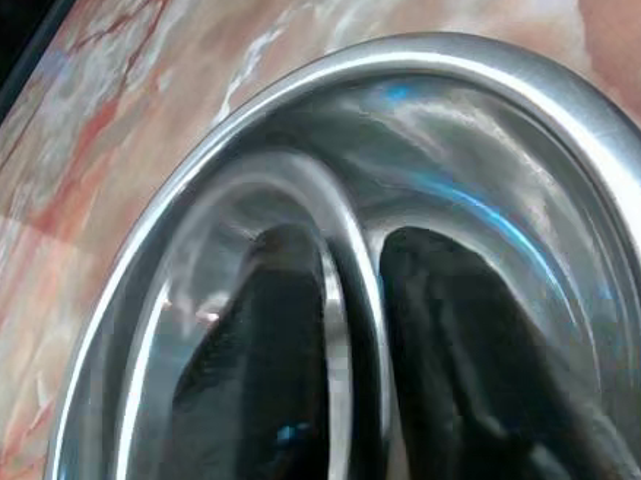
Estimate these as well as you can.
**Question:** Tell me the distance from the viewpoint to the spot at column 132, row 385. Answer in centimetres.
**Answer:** 18.3 cm

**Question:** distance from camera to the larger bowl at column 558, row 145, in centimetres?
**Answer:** 10.5 cm

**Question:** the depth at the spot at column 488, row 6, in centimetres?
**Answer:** 19.5 cm

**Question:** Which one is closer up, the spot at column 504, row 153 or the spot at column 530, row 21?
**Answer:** The spot at column 504, row 153

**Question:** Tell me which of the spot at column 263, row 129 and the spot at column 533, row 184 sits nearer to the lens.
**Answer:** The spot at column 533, row 184

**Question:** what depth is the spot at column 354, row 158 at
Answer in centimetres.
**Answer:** 15.1 cm

